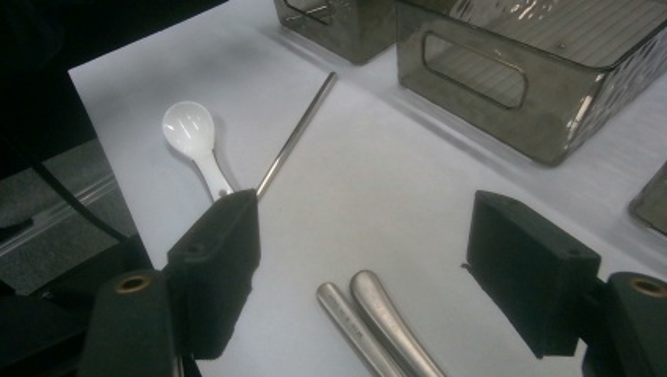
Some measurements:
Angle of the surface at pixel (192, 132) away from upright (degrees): 76°
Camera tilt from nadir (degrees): 38°
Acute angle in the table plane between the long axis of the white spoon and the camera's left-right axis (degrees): 60°
